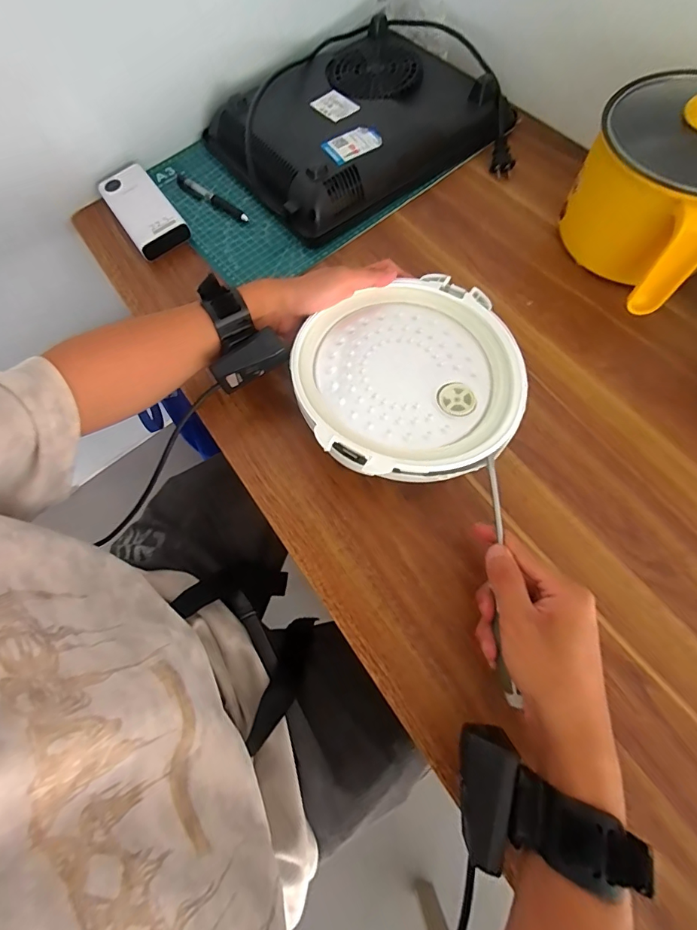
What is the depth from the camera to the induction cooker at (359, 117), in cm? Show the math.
Opposite edges: (240, 184), (488, 65)
Physical span parallel to the image plane: about 36.8 cm
Span in pixels = sqrt((488 - 240)^2 + (184 - 65)^2) = 275 px
Focal length: about 440 px
Depth = focal length * physical span / span in pixels = 440 * 36.8 / 275 = 58.9 cm
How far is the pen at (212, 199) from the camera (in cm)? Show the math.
Opposite edges: (176, 179), (248, 222)
Physical span parallel to the image plane: about 11.2 cm
Span in pixels = sqrt((248 - 176)^2 + (222 - 179)^2) = 84 px
Depth = focal length * physical span / span in pixels = 440 * 11.2 / 84 = 58.7 cm
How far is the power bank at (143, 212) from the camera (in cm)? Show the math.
Opposite edges: (117, 172), (171, 250)
Physical span parallel to the image plane: about 12.3 cm
Span in pixels = sqrt((171 - 117)^2 + (250 - 172)^2) = 95 px
Depth = focal length * physical span / span in pixels = 440 * 12.3 / 95 = 57.0 cm
